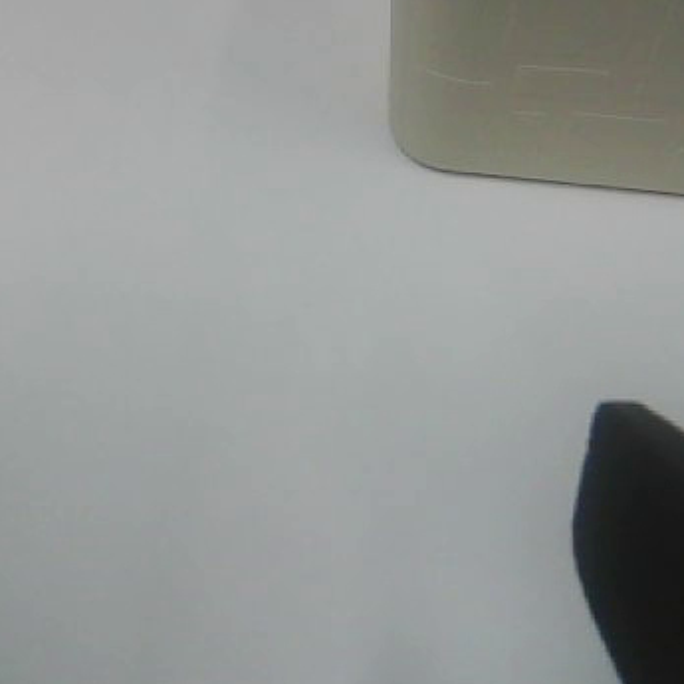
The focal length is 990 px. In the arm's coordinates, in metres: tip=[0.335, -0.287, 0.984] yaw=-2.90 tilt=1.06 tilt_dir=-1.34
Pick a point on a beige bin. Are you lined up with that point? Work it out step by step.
Beige bin: pixel (645, 16)
Where the gripper would land if lowered straight down: below the picture
Error right in the picture ≈ 0.147 m
Error up in the picture ≈ 0.238 m
Picture right, in the arm's axes = (cos(yaw), sin(yaw)) = (cos(-2.90), sin(-2.90)) = (-0.971, -0.239)
Picture up, in the arm's axes = (-sin(yaw), cos(yaw)) = (0.239, -0.971)
Move = error right * picture right + error up * picture up = 0.147 * (-0.971, -0.239) + 0.238 * (0.239, -0.971) = (-0.086, -0.266) m
New position = tip + move = (0.335, -0.287) + (-0.086, -0.266) = (0.249, -0.553) m
Length of the move = sqrt((-0.086)^2 + (-0.266)^2) = 0.280 m
Lined up (within 0.02 m)? 0.280 >= 0.02, so no
